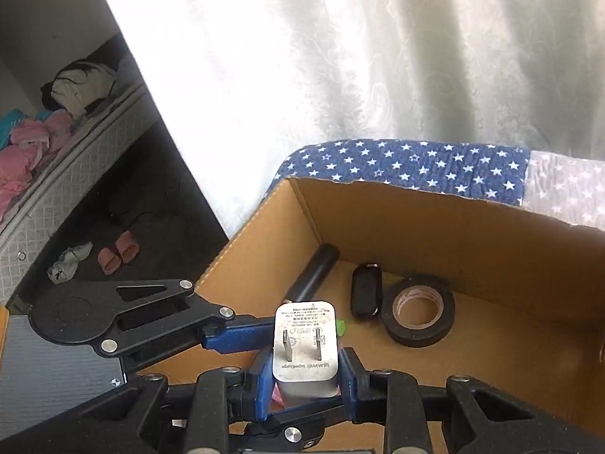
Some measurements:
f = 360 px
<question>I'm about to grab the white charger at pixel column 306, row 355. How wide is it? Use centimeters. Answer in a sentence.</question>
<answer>The white charger at pixel column 306, row 355 has a width of 2.4 centimeters.</answer>
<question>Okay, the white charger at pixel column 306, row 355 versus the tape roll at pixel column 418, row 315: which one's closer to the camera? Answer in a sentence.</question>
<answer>Between the white charger at pixel column 306, row 355 and the tape roll at pixel column 418, row 315, the lens is nearest to the white charger.</answer>
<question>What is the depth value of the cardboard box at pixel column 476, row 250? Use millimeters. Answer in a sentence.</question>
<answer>From the lens, the cardboard box at pixel column 476, row 250 is about 254 millimeters away.</answer>
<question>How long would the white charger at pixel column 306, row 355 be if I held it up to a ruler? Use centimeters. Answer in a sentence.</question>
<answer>The longest side of the white charger at pixel column 306, row 355 is approximately 4.1 centimeters.</answer>
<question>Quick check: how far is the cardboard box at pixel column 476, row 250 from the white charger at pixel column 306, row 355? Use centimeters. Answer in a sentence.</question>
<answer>The cardboard box at pixel column 476, row 250 and the white charger at pixel column 306, row 355 are 18.7 centimeters apart.</answer>
